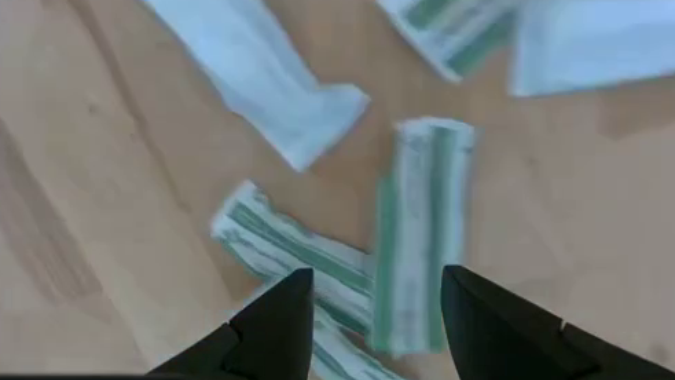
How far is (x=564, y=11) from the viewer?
0.13 m

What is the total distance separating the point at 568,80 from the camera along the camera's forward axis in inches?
5.31

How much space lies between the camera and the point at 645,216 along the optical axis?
0.496ft

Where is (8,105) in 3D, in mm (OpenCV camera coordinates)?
(-108, -28, 144)

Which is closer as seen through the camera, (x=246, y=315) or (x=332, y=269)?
(x=246, y=315)

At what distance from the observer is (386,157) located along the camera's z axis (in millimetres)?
147

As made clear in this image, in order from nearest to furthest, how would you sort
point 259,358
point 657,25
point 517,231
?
point 259,358 < point 657,25 < point 517,231

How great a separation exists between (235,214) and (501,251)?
9.4 centimetres

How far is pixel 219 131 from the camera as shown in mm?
145

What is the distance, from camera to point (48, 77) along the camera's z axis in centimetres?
14.1

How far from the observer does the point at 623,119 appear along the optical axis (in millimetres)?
140

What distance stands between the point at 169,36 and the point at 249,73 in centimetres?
2.6

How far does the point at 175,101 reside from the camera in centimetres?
14.2

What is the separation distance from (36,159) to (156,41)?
61 millimetres

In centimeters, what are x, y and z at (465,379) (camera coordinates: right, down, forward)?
(2.6, 3.9, 9.0)

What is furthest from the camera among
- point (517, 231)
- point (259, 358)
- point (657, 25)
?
point (517, 231)

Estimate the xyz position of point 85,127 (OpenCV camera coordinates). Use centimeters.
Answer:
(-8.3, -2.1, 14.6)

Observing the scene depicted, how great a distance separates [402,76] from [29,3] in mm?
114

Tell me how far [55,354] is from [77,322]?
22mm

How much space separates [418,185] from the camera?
0.15 meters

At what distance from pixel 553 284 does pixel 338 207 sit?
8.4 centimetres

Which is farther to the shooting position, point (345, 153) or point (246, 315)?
point (345, 153)
